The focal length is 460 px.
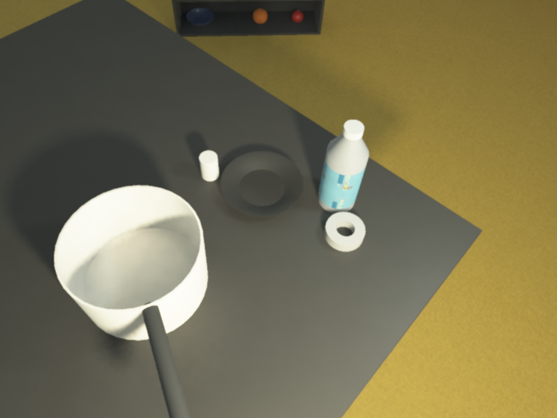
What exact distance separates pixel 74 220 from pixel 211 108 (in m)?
0.400

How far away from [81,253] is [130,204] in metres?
0.104

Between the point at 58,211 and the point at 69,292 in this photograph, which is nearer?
the point at 69,292

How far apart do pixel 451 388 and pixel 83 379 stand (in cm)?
120.8

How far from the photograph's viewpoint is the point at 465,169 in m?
1.985

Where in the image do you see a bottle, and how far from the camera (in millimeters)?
[344,169], 719 millimeters

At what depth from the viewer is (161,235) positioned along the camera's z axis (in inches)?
30.52

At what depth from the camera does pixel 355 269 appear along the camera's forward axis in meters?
0.759

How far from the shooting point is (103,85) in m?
0.981

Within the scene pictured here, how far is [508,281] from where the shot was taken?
1.691m

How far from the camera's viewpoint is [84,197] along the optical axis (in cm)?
81.6

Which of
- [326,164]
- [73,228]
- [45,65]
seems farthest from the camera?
[45,65]

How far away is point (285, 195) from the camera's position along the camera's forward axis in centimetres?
83.0

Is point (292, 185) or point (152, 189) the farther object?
point (292, 185)

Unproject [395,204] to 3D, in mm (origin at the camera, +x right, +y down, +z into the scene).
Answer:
(211, -9, 838)

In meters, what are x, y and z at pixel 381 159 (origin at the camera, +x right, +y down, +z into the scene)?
(0.444, -0.214, 1.998)

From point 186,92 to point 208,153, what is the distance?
0.227m

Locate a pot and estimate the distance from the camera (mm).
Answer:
(135, 270), 737 mm

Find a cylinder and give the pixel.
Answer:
[208, 165]

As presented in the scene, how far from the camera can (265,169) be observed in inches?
34.04
